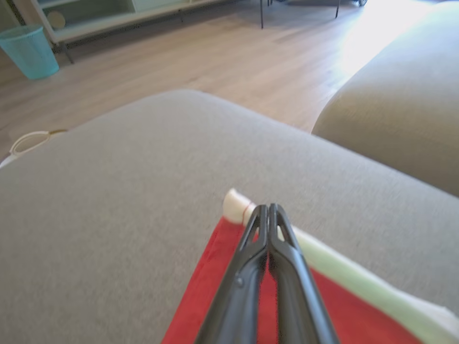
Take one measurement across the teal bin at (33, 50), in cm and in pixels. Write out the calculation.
True span ≈ 22.7 cm
Opposite edges: (11, 60), (49, 44)
Span in pixels = √((49 - 11)² + (60 - 44)²) = 41 px
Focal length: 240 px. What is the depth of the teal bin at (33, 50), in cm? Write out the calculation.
Distance = focal length · true span / span in pixels = 240 · 22.7 / 41 = 132.9 cm
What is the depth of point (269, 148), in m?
0.317
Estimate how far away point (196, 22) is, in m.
2.127
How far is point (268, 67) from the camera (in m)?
1.433
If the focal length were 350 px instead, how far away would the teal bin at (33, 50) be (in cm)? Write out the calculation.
Distance = focal length · true span / span in pixels = 350 · 22.7 / 41 = 193.8 cm
